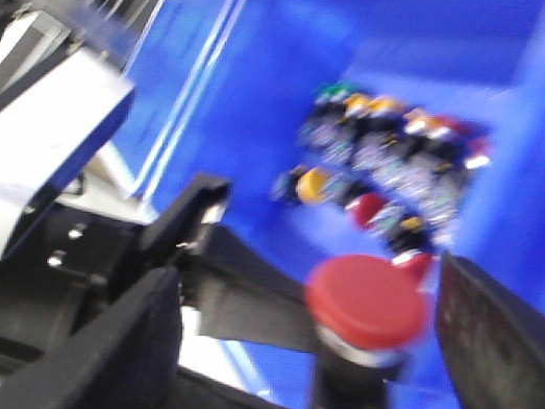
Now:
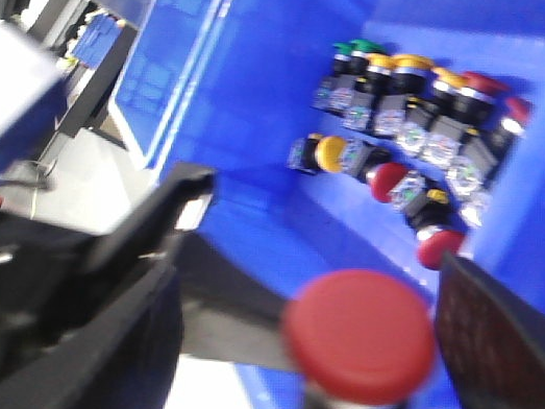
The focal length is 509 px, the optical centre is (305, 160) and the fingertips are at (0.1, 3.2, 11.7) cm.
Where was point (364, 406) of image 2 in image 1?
[368, 353]
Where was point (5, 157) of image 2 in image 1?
[84, 158]
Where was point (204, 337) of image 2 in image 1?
[229, 315]
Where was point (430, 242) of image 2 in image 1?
[409, 264]
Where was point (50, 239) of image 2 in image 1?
[110, 222]
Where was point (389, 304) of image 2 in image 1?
[388, 279]
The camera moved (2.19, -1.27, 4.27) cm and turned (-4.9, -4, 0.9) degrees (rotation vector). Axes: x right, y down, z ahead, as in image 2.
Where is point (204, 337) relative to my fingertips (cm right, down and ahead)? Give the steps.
Match in image 1: (229, 315)
Lens distortion: small
Without the rotation = (229, 315) rotated by (4.9, 4, -0.9) degrees = (268, 268)
Parallax in y = 268 - 337 = -69 px
Pixels from centre = 268 - 160 = 108 px
Depth = (focal length * move down - pixels from centre * move ahead) / parallax = (509 * (-1.27) - 108 * 4.27) / (-69) = (-646.43 - 461.16) / (-69) = -1107.59 / (-69) = 16.1 cm
Right of the camera = (x - centre x) * depth / focal length = (204 - 305) * 16.1 / 509 = -3.2 cm
Down from the camera = (y - centre y) * depth / focal length = (337 - 160) * 16.1 / 509 = 5.6 cm
Offset = (right, down, depth) - fingertips = (-3.2, 5.6, 16.1) - (0.1, 3.2, 11.7) = (-3.3, 2.4, 4.4) cm
Between the fingers? no
